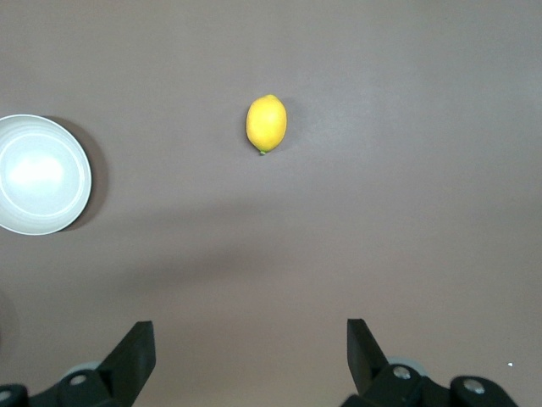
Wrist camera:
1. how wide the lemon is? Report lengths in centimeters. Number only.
7.0
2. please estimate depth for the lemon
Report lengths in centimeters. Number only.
50.0
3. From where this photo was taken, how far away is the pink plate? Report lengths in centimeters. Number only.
54.7
